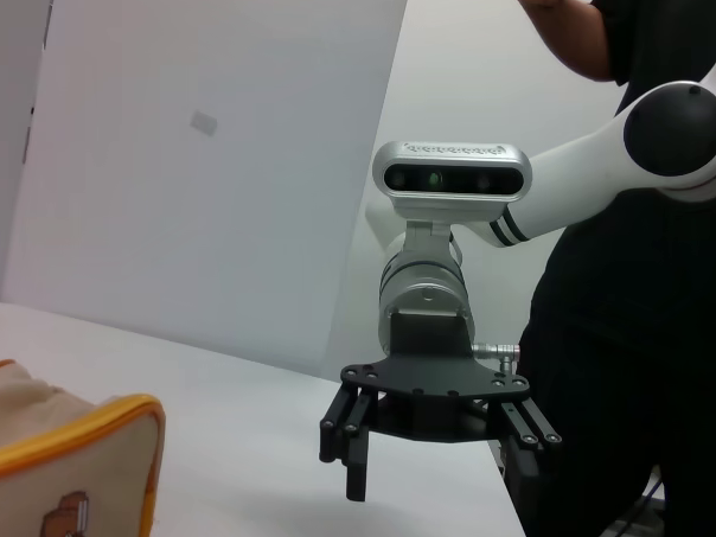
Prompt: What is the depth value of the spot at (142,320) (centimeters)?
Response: 86.8 centimeters

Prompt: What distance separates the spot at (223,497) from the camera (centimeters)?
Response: 50.1 centimeters

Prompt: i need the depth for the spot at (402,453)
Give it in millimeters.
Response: 663 millimeters

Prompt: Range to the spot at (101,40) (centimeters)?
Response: 83.7 centimeters

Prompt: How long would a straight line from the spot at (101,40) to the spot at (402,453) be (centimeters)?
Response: 57.5 centimeters

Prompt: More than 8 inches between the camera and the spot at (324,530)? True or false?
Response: True

